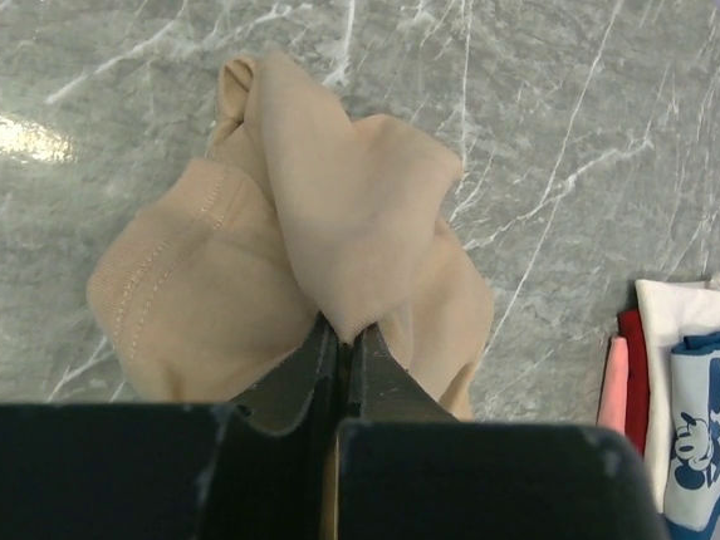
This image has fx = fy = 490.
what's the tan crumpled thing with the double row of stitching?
a piece of fabric, maybe a garment

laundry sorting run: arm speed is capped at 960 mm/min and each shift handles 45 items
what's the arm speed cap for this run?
960 mm/min

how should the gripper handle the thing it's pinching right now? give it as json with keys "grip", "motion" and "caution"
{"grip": "gentle but firm pinch", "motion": "lift slowly so it can unfold", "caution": "don't snag or overstretch the fabric"}

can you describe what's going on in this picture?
a dark gripper is pinching a bunched-up beige cloth on a shiny grey marble-look surface with white veins. off to the right there are some folded fabrics in pink, red, white and blue, and the blue one has a cartoon mouse on it.

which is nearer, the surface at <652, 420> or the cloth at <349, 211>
the cloth at <349, 211>

